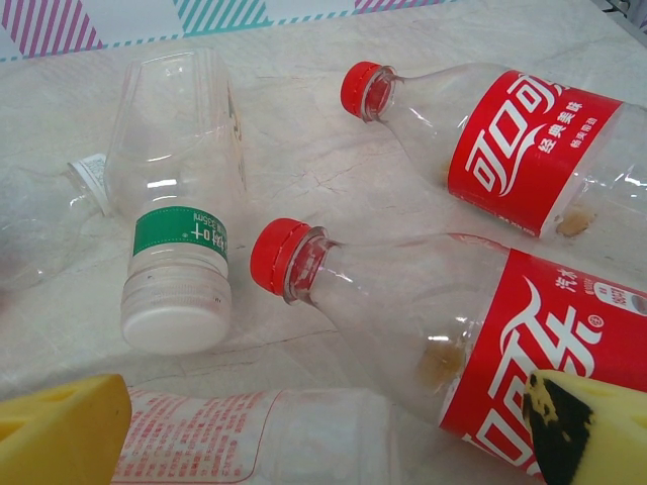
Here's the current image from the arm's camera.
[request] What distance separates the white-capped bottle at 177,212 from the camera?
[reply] 16.3 cm.
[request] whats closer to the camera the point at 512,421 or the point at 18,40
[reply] The point at 512,421.
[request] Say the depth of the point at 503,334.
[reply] 10.2 cm.
